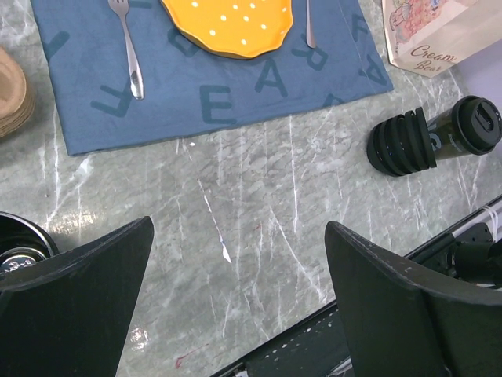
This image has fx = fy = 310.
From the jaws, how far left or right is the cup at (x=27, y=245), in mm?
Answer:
199 mm left
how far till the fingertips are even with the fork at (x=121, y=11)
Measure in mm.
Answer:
about 321 mm
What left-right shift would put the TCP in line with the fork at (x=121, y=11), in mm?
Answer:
156 mm left
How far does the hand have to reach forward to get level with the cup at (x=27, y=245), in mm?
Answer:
about 54 mm
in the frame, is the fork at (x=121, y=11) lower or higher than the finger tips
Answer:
higher
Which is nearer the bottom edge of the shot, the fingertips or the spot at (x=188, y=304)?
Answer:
the spot at (x=188, y=304)
